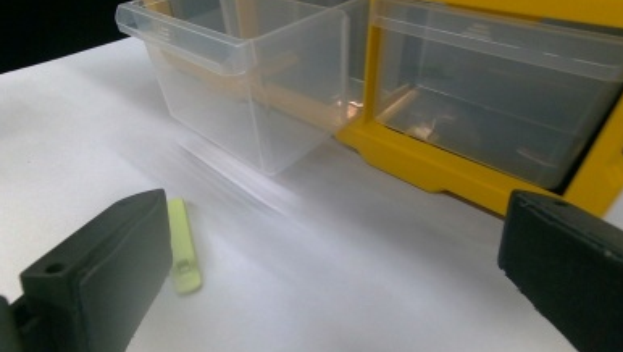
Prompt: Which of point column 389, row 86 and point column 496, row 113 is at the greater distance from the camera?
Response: point column 389, row 86

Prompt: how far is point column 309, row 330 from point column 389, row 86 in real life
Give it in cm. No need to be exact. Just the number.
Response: 15

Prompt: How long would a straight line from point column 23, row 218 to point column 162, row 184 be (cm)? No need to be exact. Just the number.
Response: 8

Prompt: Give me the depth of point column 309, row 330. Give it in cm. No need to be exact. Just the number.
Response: 16

